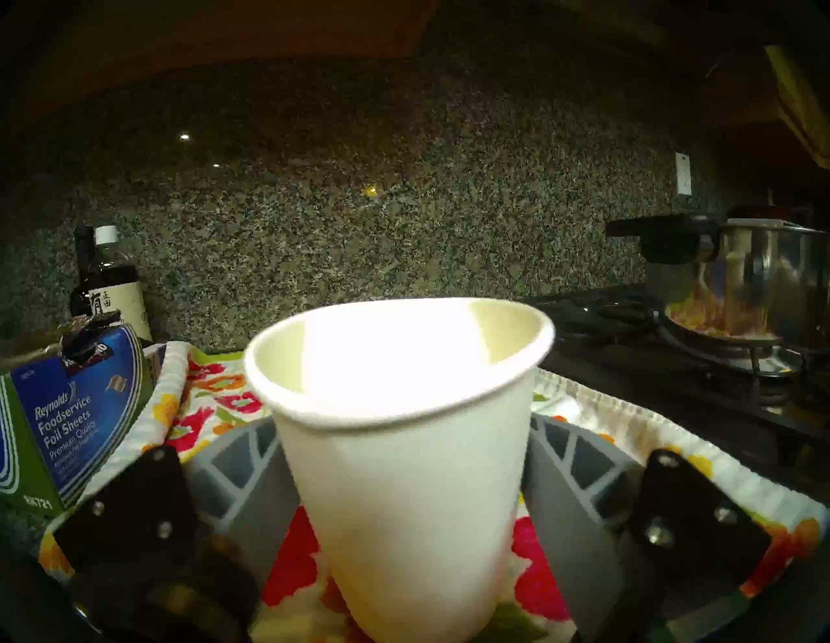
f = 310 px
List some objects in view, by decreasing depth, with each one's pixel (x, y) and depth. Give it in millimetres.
1. white wall outlet: [684, 183]; 722 mm
2. soy sauce bottle: [113, 281]; 324 mm
3. floral cloth towel: [197, 397]; 282 mm

